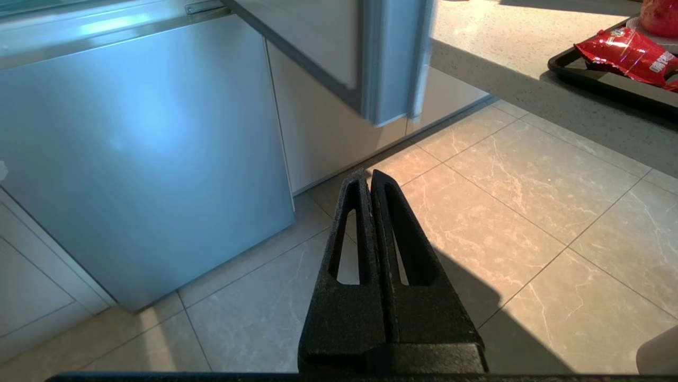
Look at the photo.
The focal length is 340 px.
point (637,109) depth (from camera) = 34 centimetres
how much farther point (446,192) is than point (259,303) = 33 centimetres
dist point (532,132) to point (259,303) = 151 centimetres
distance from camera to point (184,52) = 76 centimetres
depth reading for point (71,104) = 69 centimetres
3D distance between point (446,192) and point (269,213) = 74 centimetres
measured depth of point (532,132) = 172 centimetres
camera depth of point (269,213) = 121 centimetres
